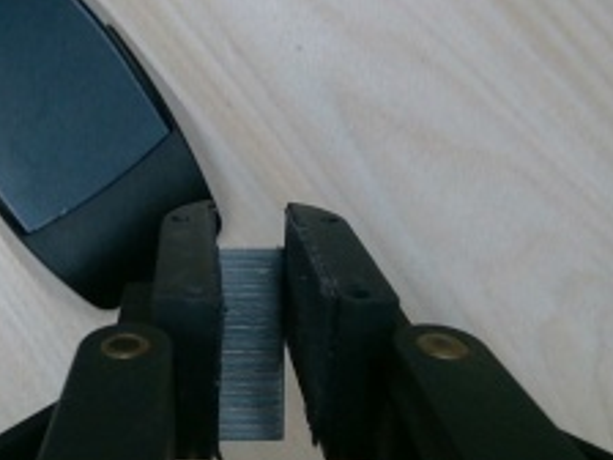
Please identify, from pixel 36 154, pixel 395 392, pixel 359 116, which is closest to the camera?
pixel 395 392

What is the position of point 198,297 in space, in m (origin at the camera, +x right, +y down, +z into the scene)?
(-0.014, 0.008, 0.074)

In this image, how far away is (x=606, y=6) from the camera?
17.4 cm

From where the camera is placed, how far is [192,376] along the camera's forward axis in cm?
7.4

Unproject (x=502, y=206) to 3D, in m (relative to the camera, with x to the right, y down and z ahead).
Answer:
(0.049, -0.006, 0.164)

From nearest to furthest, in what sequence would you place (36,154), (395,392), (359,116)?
(395,392) < (36,154) < (359,116)

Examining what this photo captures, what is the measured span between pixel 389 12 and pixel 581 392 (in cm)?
10.9

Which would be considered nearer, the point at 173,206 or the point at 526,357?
the point at 173,206

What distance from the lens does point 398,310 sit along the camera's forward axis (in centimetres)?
7.6

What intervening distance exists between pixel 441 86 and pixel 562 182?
0.039 metres

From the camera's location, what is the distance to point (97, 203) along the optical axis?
5.32 inches

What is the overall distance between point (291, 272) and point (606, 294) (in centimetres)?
10.6

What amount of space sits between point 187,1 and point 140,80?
33 millimetres

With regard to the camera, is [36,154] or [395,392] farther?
[36,154]

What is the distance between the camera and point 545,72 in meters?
0.170

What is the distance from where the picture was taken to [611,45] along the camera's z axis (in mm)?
173

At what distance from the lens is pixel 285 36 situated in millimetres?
161

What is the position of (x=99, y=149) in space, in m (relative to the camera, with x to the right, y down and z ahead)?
(-0.049, -0.019, 0.136)

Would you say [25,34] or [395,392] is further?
[25,34]

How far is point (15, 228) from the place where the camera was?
0.132 m

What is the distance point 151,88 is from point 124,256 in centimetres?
4.1

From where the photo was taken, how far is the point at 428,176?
16.2 centimetres
